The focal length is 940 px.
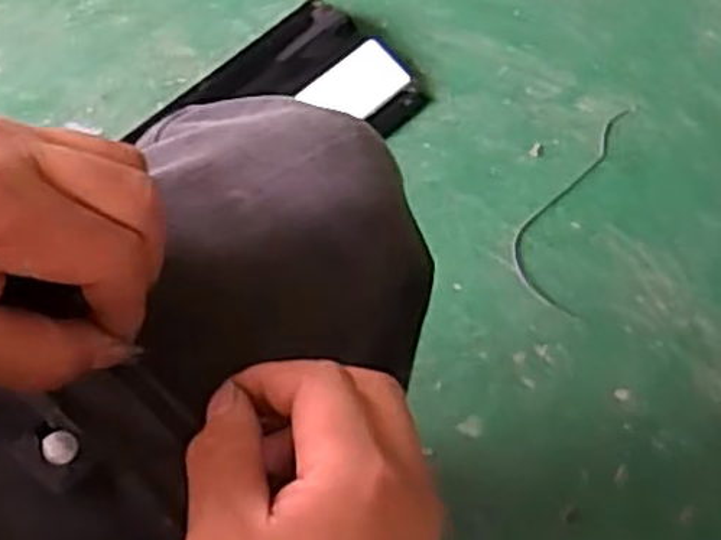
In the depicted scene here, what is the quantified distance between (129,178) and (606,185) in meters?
0.876

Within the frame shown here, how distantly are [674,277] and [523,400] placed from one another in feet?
0.760

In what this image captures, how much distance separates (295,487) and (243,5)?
103.7 cm

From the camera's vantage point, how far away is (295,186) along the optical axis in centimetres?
40.9

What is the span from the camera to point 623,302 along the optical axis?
1.060 m

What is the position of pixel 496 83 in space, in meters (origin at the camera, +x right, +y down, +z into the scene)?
(0.172, -0.237, 1.191)

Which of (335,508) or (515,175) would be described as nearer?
(335,508)

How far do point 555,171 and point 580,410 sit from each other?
0.298 metres

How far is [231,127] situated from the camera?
0.433m

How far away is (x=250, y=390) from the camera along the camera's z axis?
1.149 feet

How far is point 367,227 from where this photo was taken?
41.3 cm

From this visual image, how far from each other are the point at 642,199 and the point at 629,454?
1.006ft

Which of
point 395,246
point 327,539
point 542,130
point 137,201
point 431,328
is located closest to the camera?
point 327,539

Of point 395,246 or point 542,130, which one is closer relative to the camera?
point 395,246

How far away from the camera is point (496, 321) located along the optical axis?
41.66 inches

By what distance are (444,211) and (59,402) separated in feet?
2.614

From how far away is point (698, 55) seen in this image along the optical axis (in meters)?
1.197

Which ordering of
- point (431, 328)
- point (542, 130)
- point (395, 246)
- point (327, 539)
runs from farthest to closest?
point (542, 130) > point (431, 328) > point (395, 246) > point (327, 539)

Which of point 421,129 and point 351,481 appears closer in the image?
point 351,481

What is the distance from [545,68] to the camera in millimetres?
1195

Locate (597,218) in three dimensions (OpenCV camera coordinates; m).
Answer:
(0.278, -0.060, 1.099)

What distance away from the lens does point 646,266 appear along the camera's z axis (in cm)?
107.6

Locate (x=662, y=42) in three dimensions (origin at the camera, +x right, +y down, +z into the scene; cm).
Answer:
(39.1, -29.4, 120.9)
